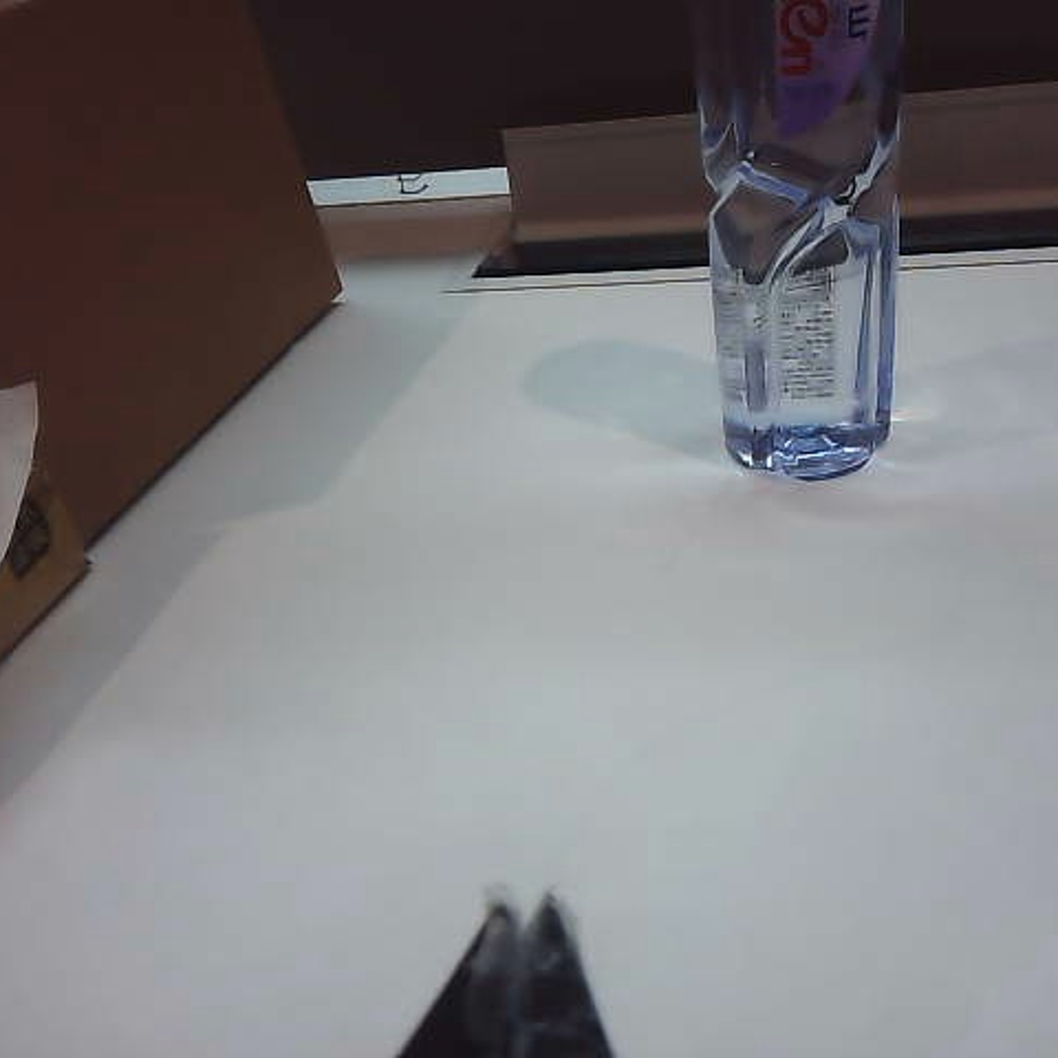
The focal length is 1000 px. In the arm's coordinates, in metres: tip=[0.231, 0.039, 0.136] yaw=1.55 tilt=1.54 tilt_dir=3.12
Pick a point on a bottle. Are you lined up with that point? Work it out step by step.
Bottle: pixel (805, 245)
Spot straight below the gripper: below the picture
Gap right in the picture ~ 0.059 m
Gap up in the picture ~ 0.256 m
Picture right, in the arm's axes = (cos(yaw), sin(yaw)) = (cos(1.55), sin(1.55)) = (0.021, 1.000)
Picture up, in the arm's axes = (-sin(yaw), cos(yaw)) = (-1.000, 0.021)
Move = gap right * picture right + gap up * picture up = 0.059 * (0.021, 1.000) + 0.256 * (-1.000, 0.021) = (-0.255, 0.064) m
Target = tip + move = (0.231, 0.039) + (-0.255, 0.064) = (-0.024, 0.103) m
Length of the move = sqrt((-0.255)**2 + 0.064**2) = 0.263 m
Lined up (within 0.02 m)? 0.263 >= 0.02, so no
